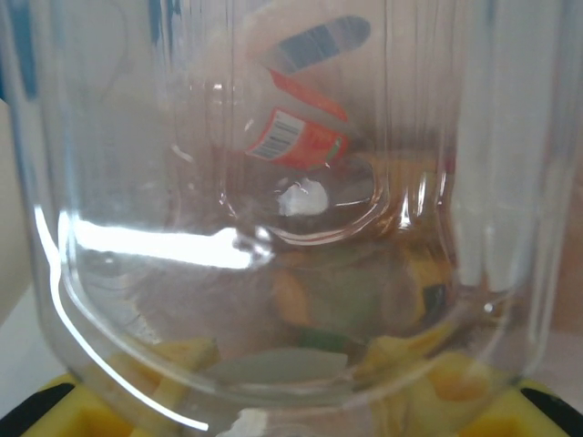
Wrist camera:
> is the camera less than 8.3 centimeters away from point [281, 21]
Answer yes or no.
no
> If I drew a straight line from point [281, 21] to point [39, 342], how long would it be? Answer in a sentence.
I'd say 55.8 centimeters.
> I need to know if point [371, 70] is closer than 30 centimeters to the camera. Answer yes or no.
yes
> How far is point [39, 342] from where the picture was taken? Tell me briefly.
Maybe 50.9 centimeters.
> Need the closer of point [454, 385] and point [38, 373] to the camera. Tell me briefly.
Point [454, 385].
> Is point [47, 381] nearer to the camera than point [84, 389], or the other way round? Answer in a sentence.
The nearer one is point [84, 389].
